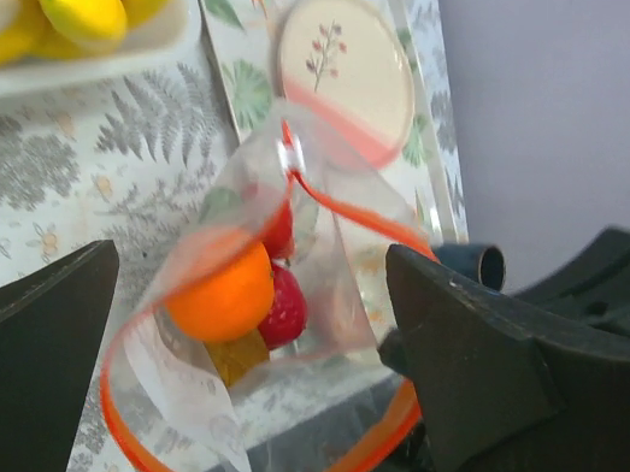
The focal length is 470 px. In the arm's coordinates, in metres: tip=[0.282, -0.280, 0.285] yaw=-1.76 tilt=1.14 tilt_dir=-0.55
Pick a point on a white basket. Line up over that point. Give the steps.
White basket: at (35, 74)
Going straight down, the gripper lands at: (42, 257)
Error right in the picture ≈ -0.036 m
Error up in the picture ≈ 0.102 m
Picture right, in the arm's axes = (cos(yaw), sin(yaw)) = (cos(-1.76), sin(-1.76)) = (-0.188, -0.982)
Picture up, in the arm's axes = (-sin(yaw), cos(yaw)) = (0.982, -0.188)
Move = error right · picture right + error up · picture up = -0.036 · (-0.188, -0.982) + 0.102 · (0.982, -0.188) = (0.107, 0.016) m
Target = tip + move = (0.282, -0.280) + (0.107, 0.016) = (0.389, -0.264) m
Length of the move = √(0.107² + 0.016²) = 0.108 m
Lined up before moving (within 0.02 m)? 0.108 ≥ 0.02, so no
